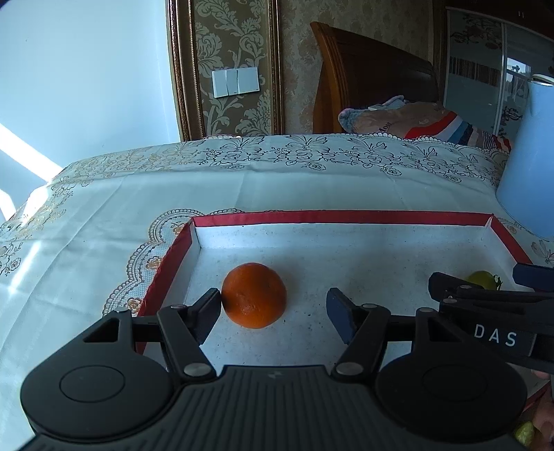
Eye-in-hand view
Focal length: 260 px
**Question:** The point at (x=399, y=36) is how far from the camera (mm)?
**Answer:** Approx. 1315 mm.

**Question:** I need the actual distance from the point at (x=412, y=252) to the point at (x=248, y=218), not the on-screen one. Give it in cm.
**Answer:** Approx. 15.4 cm.

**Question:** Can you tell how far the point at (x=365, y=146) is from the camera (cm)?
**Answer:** Approx. 45.0 cm.

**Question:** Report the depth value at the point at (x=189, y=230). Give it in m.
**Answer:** Approx. 0.208 m.

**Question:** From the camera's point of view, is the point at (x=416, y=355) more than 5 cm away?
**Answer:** Yes.

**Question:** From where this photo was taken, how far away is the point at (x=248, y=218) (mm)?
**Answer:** Approx. 217 mm.

